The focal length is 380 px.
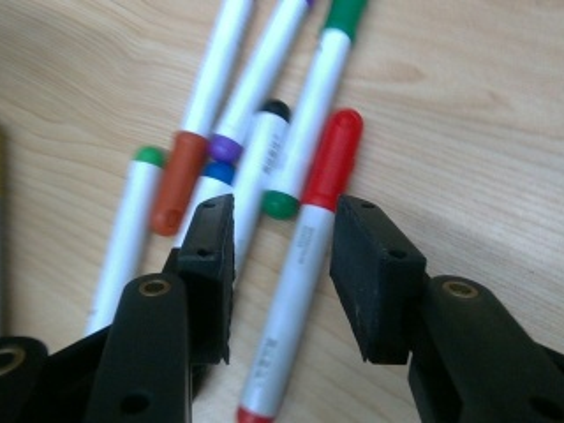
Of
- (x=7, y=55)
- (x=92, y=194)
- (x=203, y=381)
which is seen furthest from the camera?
(x=7, y=55)

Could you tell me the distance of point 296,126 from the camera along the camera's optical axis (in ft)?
0.553

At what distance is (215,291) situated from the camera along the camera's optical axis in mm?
76

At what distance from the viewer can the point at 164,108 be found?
0.634ft

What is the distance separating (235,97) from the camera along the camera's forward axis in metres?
0.175

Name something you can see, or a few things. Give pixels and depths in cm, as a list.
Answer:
- red-capped marker (296, 282): 15.1 cm

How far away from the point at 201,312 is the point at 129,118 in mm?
150

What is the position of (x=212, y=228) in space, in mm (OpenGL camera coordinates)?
(-16, -4, -87)

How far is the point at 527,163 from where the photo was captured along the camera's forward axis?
0.556 feet

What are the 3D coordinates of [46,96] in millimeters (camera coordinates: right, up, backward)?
(-132, 65, -203)

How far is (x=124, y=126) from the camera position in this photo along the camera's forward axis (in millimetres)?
193

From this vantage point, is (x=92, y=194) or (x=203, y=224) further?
(x=92, y=194)

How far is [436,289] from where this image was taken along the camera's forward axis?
7.4 centimetres

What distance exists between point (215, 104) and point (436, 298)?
0.138 metres

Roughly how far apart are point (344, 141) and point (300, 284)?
6.2cm

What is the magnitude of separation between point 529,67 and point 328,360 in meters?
0.156

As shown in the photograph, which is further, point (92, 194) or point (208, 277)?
point (92, 194)

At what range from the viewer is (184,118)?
175mm
